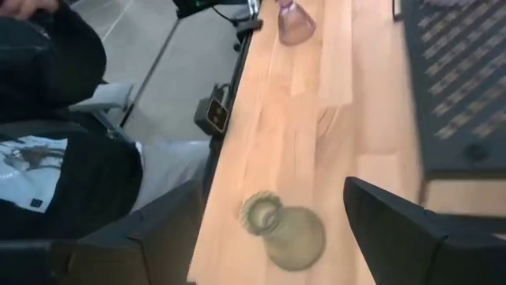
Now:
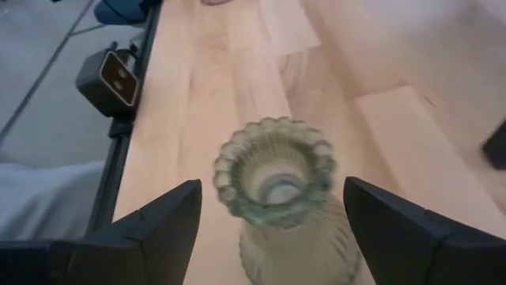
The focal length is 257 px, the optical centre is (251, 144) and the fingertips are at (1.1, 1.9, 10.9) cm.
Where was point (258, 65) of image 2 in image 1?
[305, 112]
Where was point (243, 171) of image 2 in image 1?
[254, 211]
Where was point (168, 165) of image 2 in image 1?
[238, 177]
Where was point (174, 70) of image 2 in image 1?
[251, 104]
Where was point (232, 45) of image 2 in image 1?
[292, 90]
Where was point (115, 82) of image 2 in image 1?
[214, 117]
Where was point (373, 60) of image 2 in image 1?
[383, 126]
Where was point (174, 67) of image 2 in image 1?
[251, 102]
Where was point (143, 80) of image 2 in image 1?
[231, 110]
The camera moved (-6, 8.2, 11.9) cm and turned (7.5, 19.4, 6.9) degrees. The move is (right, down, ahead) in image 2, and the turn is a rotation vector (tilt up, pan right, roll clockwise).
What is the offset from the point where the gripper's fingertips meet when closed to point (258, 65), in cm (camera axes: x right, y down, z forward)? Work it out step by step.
Match in image 1: (305, 112)
Lens distortion: small
Without the rotation = (305, 112) rotated by (-7.5, -19.4, -6.9) degrees = (215, 145)
Shift in y = 145 - 65 = 80 px
Pixels from centre = 145 - 144 = 1 px
Depth = (focal length * move down - pixels from centre * move ahead) / shift = (257 * 8.2 - 1 * 11.9) / 80 = (2107.4 - 11.9) / 80 = 2095.5 / 80 = 26.2 cm
Right of the camera = (x - centre x) * depth / focal length = (258 - 251) * 26.2 / 257 = 0.7 cm
Down from the camera = (y - centre y) * depth / focal length = (65 - 144) * 26.2 / 257 = -8.1 cm
Offset = (right, down, depth) - fingertips = (0.7, -8.1, 26.2) - (1.1, 1.9, 10.9) = (-0.4, -10.0, 15.3) cm
If I closed now, would that point be between the fingertips? no
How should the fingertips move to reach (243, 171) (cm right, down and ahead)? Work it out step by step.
Match in image 1: (254, 211)
Lens distortion: small
Without the rotation = (254, 211) rotated by (-7.5, -19.4, -6.9) degrees = (173, 258)
Shift in y = 258 - 171 = 87 px
Pixels from centre = 258 - 144 = 114 px
Depth = (focal length * move down - pixels from centre * move ahead) / shift = (257 * 8.2 - 114 * 11.9) / 87 = (2107.4 - 1356.6) / 87 = 750.8 / 87 = 8.6 cm
Right of the camera = (x - centre x) * depth / focal length = (243 - 251) * 8.6 / 257 = -0.3 cm
Down from the camera = (y - centre y) * depth / focal length = (171 - 144) * 8.6 / 257 = 0.9 cm
Offset = (right, down, depth) - fingertips = (-0.3, 0.9, 8.6) - (1.1, 1.9, 10.9) = (-1.4, -1.0, -2.3) cm
If I closed now, would that point be between the fingertips? maybe
